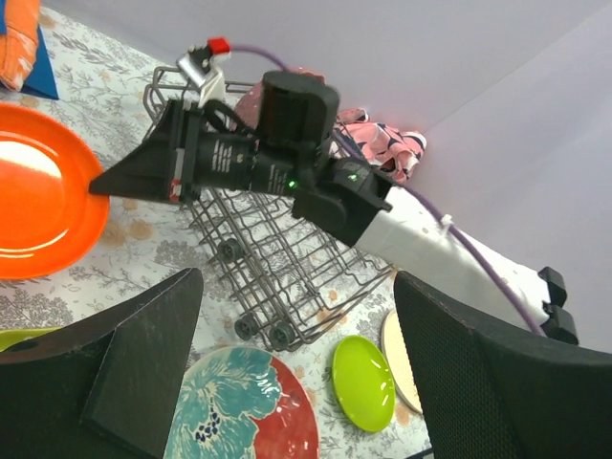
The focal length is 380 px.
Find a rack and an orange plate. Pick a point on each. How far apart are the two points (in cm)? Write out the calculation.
Rack: at (276, 258), depth ~ 63.0 cm
Orange plate: at (38, 207), depth ~ 33.5 cm
Gap in the image plane ~ 20.9 cm
Depth gap = 63.0 - 33.5 = 29.5 cm
Straight-line distance = sqrt(gap in the image plane**2 + depth gap**2) = sqrt(20.9**2 + 29.5**2) = 36.2 cm
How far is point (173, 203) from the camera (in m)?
0.354
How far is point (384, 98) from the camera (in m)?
0.909
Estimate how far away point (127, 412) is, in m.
0.088
